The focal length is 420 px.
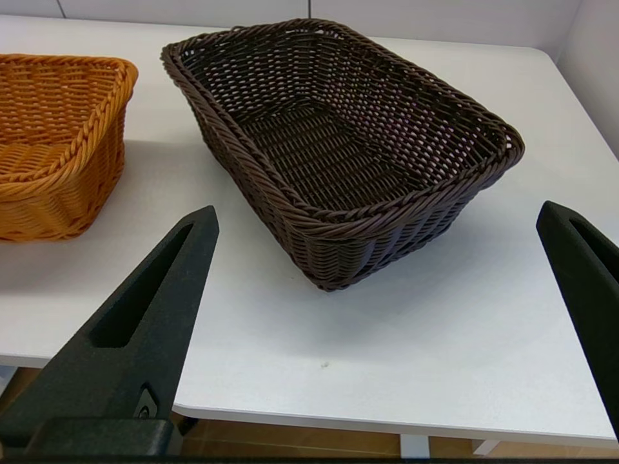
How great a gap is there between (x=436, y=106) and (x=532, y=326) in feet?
0.746

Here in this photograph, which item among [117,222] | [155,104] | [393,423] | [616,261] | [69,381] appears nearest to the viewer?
[69,381]

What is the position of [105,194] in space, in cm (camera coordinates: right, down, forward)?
(-20.6, -3.8, 41.0)

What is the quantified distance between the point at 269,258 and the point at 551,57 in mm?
739

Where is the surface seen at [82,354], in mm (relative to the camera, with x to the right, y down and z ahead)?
(-41, 22, 72)

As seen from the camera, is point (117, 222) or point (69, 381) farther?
point (117, 222)

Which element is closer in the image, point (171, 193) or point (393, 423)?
point (393, 423)

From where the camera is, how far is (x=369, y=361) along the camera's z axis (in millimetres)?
315

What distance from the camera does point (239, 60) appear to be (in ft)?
1.602

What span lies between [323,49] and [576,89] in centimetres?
47.8

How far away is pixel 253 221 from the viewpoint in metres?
0.412

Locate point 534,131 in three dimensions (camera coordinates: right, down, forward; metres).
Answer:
(0.324, -0.145, 0.592)

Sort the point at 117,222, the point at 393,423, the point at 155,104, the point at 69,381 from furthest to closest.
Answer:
the point at 155,104, the point at 117,222, the point at 393,423, the point at 69,381

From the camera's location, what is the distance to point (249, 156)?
1.036ft

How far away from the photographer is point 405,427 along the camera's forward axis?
0.285m

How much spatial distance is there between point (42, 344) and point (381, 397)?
25.8cm

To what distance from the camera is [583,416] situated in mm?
296

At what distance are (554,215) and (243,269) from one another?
285 mm

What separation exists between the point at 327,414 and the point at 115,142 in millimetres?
321

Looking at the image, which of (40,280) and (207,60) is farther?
(207,60)

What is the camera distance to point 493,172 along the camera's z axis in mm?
331

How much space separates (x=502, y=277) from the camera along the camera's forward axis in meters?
0.389

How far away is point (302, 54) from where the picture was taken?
1.743 ft
